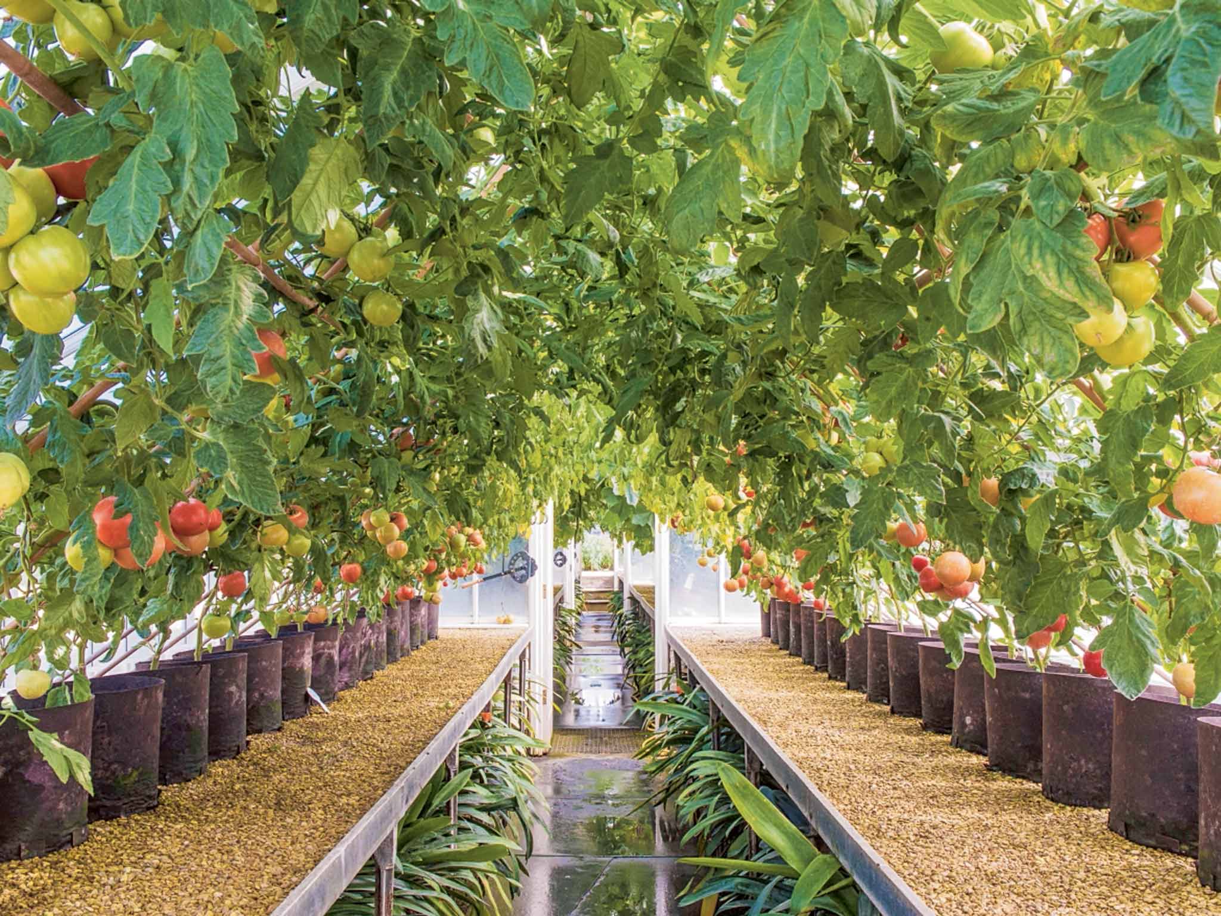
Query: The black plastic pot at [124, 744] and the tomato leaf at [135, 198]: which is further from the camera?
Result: the black plastic pot
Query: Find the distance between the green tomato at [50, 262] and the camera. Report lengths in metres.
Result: about 1.36 m
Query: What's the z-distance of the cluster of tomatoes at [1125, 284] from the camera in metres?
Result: about 1.46 m
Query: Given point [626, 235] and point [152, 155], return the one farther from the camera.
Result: point [626, 235]
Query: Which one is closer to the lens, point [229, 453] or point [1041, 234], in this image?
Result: point [1041, 234]
